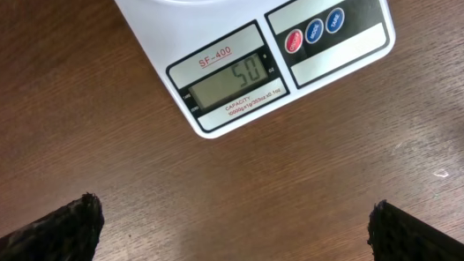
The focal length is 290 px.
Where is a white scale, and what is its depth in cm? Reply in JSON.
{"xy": [255, 31], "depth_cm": 18.4}
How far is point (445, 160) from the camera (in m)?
0.23
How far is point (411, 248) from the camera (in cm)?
7.7
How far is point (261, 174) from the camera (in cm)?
23.5
